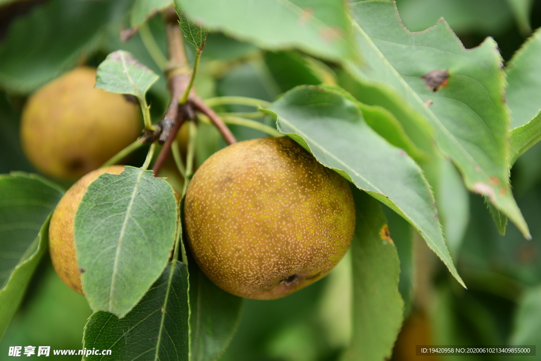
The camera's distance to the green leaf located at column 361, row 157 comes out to 24.8 centimeters.
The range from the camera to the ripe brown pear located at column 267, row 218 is 22.8 centimeters.
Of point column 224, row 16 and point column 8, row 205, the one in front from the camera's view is point column 224, row 16.
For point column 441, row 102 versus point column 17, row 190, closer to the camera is point column 441, row 102.
